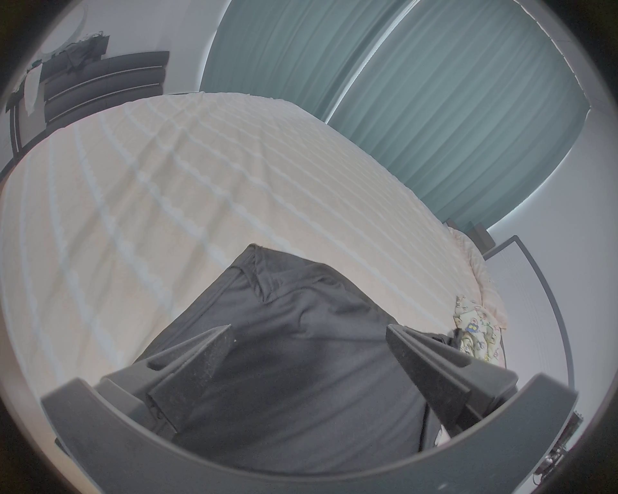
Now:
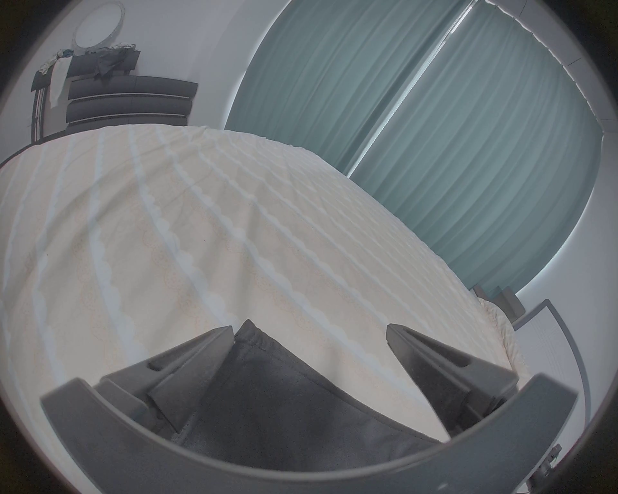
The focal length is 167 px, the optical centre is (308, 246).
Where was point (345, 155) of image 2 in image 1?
[322, 102]
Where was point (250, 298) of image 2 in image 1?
[271, 179]
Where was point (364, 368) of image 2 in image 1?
[334, 215]
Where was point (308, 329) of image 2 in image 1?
[301, 194]
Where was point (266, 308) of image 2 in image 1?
[279, 184]
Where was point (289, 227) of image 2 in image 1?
[283, 153]
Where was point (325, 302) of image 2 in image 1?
[309, 186]
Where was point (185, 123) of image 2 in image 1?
[161, 91]
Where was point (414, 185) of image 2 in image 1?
[388, 126]
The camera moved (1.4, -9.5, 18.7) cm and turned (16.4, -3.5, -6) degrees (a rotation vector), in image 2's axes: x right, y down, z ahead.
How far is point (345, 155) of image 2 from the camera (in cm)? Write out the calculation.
Match in image 1: (322, 102)
Lens distortion: too large to triangulate
Depth by eye ≈ 117.1 cm
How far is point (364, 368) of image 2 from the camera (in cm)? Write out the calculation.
Match in image 1: (334, 215)
Lens distortion: too large to triangulate
Depth by eye ≈ 15.5 cm
